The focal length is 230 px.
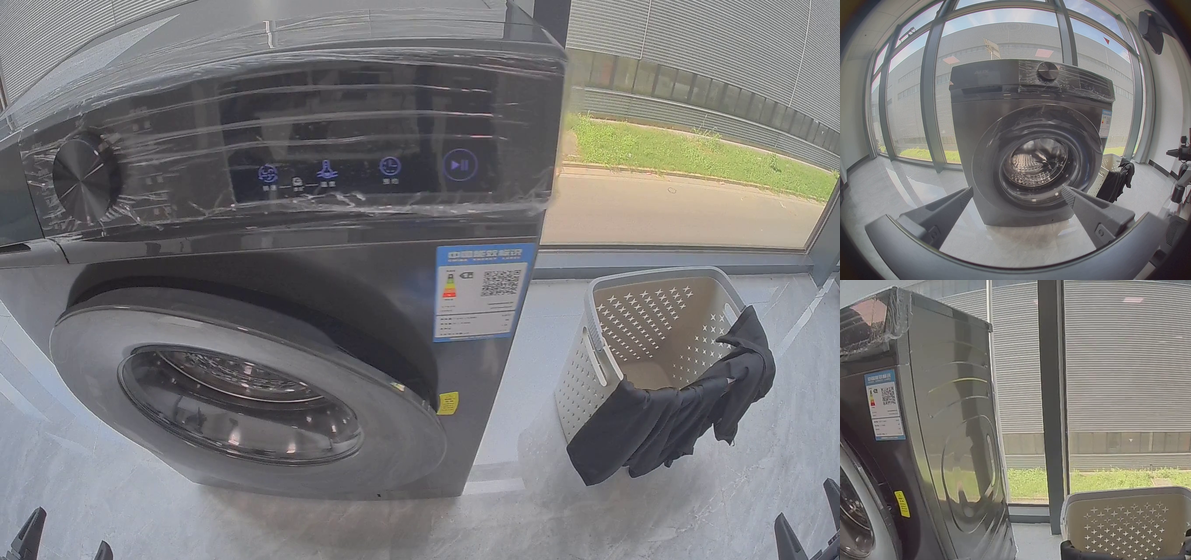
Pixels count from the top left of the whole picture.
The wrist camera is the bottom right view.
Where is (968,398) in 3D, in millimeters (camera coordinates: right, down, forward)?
(-112, -51, 572)

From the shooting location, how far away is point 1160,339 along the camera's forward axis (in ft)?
2.58

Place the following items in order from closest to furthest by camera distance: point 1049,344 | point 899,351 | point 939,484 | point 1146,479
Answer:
point 899,351
point 939,484
point 1049,344
point 1146,479

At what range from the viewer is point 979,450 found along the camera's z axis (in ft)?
2.03

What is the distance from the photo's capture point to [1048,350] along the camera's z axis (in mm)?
782

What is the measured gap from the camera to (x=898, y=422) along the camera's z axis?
370mm

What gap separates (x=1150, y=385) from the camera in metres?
0.84

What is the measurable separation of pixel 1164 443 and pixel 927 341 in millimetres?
939

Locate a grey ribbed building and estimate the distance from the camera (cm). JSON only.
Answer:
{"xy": [1182, 360], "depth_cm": 77.7}

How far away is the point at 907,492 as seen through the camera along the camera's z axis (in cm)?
40.0

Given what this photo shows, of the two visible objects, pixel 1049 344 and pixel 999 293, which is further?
pixel 999 293

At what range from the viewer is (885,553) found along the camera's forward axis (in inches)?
15.99

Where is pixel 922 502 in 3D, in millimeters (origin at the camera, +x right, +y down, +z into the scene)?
(-169, 140, 397)

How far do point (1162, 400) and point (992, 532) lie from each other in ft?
2.66

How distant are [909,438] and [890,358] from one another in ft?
0.42

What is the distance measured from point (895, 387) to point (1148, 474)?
99.2cm

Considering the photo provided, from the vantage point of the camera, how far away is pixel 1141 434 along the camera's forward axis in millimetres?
888

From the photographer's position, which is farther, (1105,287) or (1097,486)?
(1097,486)
